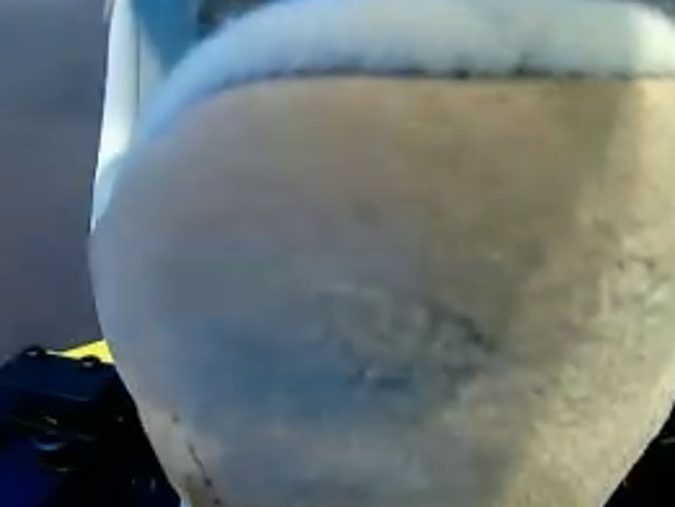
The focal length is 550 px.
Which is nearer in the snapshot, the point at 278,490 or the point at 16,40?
the point at 278,490

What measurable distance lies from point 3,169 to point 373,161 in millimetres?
204

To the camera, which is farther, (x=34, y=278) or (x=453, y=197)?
(x=34, y=278)

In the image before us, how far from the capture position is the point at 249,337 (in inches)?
1.98

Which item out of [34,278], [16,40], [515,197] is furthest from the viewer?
[16,40]

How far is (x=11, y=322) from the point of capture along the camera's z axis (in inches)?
5.80

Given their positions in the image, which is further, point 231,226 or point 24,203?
point 24,203

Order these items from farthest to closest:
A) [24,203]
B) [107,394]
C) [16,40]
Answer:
1. [16,40]
2. [24,203]
3. [107,394]

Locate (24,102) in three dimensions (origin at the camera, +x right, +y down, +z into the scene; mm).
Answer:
(-151, -63, 222)

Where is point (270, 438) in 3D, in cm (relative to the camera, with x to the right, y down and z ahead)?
(-0.7, 1.9, 5.4)

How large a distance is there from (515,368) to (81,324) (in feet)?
0.45

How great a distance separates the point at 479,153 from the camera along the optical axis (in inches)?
1.71

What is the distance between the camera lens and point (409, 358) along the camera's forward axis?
0.160 ft

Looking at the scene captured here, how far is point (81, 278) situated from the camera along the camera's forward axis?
0.16 metres

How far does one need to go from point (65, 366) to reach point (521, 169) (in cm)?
7.5

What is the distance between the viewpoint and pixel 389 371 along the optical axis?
0.05 m

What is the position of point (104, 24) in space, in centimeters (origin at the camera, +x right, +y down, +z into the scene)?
(-13.5, -12.2, 26.8)

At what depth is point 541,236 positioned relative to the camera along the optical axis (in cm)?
4.5

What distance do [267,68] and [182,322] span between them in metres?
0.03

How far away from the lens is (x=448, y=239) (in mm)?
45

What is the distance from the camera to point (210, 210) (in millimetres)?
48

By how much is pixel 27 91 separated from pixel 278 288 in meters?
0.24

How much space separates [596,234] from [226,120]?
0.113ft
